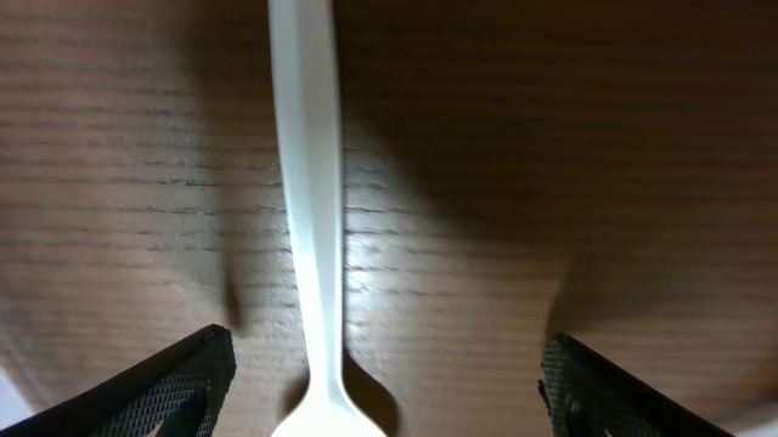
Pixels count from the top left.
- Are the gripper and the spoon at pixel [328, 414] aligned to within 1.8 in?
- yes
